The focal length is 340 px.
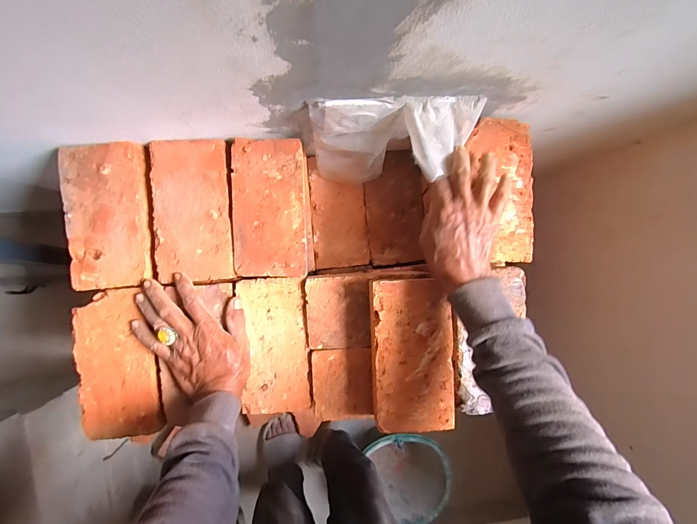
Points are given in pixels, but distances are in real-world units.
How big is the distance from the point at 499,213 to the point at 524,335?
140 mm

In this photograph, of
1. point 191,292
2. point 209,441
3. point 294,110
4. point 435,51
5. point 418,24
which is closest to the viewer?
point 418,24

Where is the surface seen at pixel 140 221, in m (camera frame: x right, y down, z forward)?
(-0.273, -0.053, 0.443)

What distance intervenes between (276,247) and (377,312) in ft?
0.534

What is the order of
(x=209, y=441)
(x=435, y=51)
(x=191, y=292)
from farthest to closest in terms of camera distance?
(x=191, y=292), (x=209, y=441), (x=435, y=51)

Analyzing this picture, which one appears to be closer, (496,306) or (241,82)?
(241,82)

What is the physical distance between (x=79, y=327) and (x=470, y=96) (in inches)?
21.96

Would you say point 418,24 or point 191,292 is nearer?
point 418,24

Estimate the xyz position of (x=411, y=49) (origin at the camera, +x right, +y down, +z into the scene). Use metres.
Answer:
(0.054, -0.182, 0.288)

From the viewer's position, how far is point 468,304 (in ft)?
1.177

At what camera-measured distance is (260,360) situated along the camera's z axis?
0.463 meters

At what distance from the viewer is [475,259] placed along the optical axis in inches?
14.92

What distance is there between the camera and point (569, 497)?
25.9 centimetres

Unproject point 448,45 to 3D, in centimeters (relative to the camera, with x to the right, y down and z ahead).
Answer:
(8.5, -18.4, 28.7)

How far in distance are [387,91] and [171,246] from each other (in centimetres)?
33.0

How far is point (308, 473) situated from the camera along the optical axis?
1.018 meters

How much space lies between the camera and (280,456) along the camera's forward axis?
0.988 metres

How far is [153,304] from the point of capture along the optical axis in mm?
417

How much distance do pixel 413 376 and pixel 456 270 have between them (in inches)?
5.80

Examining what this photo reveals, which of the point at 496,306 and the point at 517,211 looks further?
the point at 517,211

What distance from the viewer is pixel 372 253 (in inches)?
22.57

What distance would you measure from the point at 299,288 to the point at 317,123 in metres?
0.216

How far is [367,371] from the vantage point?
1.533 ft
